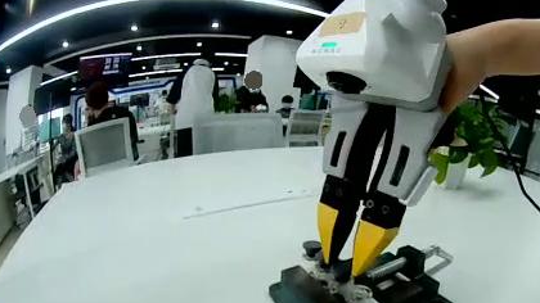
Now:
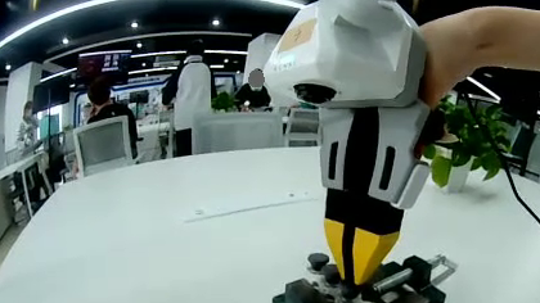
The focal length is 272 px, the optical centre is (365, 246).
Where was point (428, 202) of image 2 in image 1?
[428, 197]
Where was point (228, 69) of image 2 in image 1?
[228, 72]
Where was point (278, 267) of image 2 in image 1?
[275, 258]
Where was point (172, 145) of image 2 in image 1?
[173, 147]
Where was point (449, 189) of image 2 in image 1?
[446, 185]
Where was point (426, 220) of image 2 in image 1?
[425, 214]
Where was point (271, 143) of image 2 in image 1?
[272, 143]
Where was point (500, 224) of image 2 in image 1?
[498, 219]
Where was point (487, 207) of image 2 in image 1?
[489, 204]
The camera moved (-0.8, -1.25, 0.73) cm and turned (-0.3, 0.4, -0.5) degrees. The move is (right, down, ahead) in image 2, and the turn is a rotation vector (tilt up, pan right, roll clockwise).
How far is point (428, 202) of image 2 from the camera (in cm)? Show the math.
Match in image 1: (428, 197)
Lens distortion: small
With the camera's turn undone = (428, 197) rotated by (0.3, -0.4, 0.5) degrees = (426, 196)
Parallax in y = 196 - 202 = -6 px, too small to triangulate
Estimated depth ≈ 64.8 cm
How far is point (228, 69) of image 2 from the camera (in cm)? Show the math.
Match in image 1: (228, 72)
Lens distortion: too large to triangulate
Estimated depth ≈ 463.3 cm
